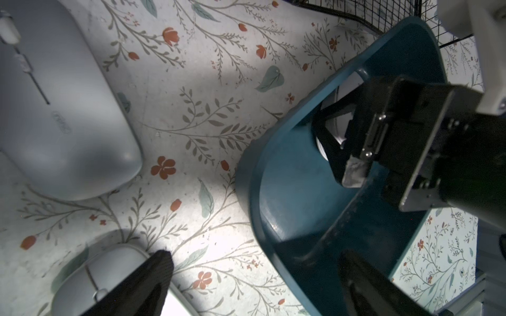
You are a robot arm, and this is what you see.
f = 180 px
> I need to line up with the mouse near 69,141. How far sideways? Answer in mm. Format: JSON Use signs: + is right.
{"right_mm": -98}
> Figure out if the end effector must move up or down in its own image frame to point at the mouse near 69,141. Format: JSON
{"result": "up"}
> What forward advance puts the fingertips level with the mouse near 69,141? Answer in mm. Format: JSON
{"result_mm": 26}
